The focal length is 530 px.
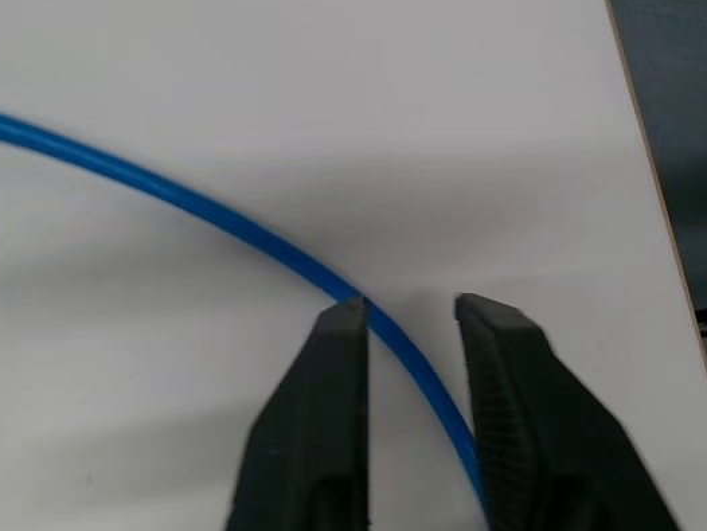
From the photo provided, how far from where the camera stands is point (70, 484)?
10.5cm

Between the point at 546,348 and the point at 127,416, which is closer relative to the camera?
the point at 546,348

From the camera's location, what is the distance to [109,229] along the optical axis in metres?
0.113

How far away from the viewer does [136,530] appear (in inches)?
4.12

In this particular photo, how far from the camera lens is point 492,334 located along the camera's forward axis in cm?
7.8

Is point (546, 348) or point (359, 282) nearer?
point (546, 348)

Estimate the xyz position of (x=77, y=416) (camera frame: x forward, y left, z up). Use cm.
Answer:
(10.7, 5.6, -3.1)

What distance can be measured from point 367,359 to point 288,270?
0.044 meters

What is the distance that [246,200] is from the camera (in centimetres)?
12.0

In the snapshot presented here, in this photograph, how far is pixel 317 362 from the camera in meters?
0.076

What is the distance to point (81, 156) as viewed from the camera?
0.364 ft

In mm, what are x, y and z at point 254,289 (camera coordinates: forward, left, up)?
(116, 21, -5)

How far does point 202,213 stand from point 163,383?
37 mm

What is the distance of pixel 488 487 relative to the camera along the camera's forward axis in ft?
0.260

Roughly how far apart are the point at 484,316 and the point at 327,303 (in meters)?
0.043

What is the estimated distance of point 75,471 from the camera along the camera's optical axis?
106 millimetres

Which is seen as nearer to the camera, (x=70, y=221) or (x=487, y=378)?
(x=487, y=378)

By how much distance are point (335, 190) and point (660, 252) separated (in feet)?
0.283

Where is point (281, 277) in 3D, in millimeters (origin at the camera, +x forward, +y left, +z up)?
(117, 16, -3)
